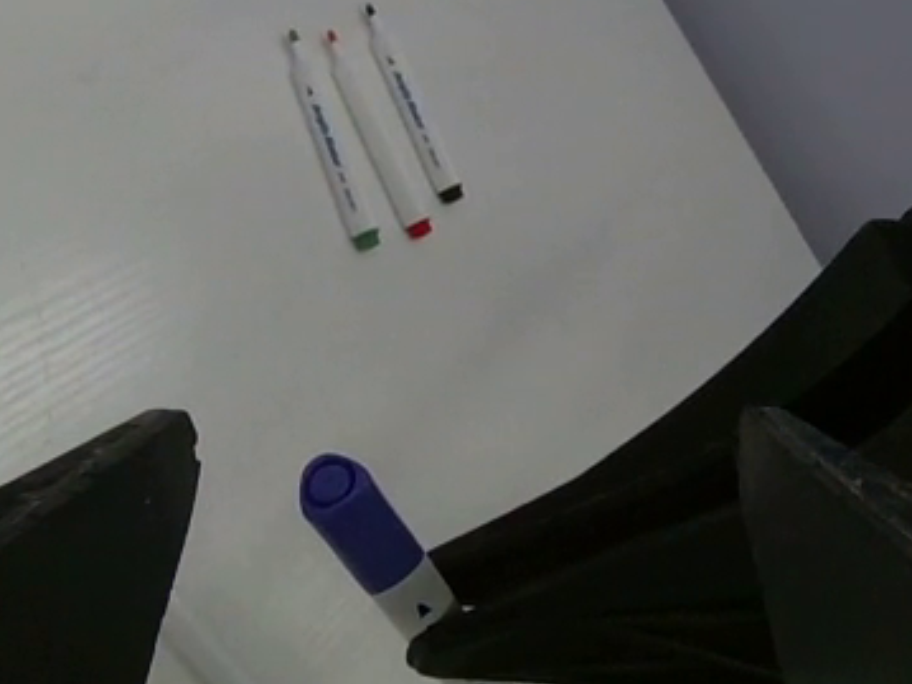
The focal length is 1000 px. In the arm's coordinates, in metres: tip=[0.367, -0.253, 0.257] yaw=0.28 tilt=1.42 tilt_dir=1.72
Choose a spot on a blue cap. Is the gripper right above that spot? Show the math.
Blue cap: at (351, 514)
Spot straight below the gripper: (362, 469)
Gap right in the picture ≈ 0.000 m
Gap up in the picture ≈ -0.007 m
Picture right, in the arm's axes = (cos(yaw), sin(yaw)) = (cos(0.28), sin(0.28)) = (0.961, 0.276)
Picture up, in the arm's axes = (-sin(yaw), cos(yaw)) = (-0.276, 0.961)
Move = gap right × picture right + gap up × picture up = 0.000 × (0.961, 0.276) + (-0.007) × (-0.276, 0.961) = (0.002, -0.007) m
Target = tip + move = (0.367, -0.253) + (0.002, -0.007) = (0.369, -0.260) m
Length of the move = √(0.002² + (-0.007)²) = 0.007 m
Lined up (within 0.02 m)? 0.007 < 0.02, so yes
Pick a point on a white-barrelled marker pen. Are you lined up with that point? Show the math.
White-barrelled marker pen: at (407, 97)
Spot straight below the gripper: (362, 469)
Gap right in the picture ≈ 0.135 m
Gap up in the picture ≈ 0.278 m
Picture right, in the arm's axes = (cos(yaw), sin(yaw)) = (cos(0.28), sin(0.28)) = (0.961, 0.276)
Picture up, in the arm's axes = (-sin(yaw), cos(yaw)) = (-0.276, 0.961)
Move = gap right × picture right + gap up × picture up = 0.135 × (0.961, 0.276) + 0.278 × (-0.276, 0.961) = (0.053, 0.304) m
Target = tip + move = (0.367, -0.253) + (0.053, 0.304) = (0.420, 0.051) m
Length of the move = √(0.053² + 0.304²) = 0.309 m
Lined up (within 0.02 m)? 0.309 ≥ 0.02, so no
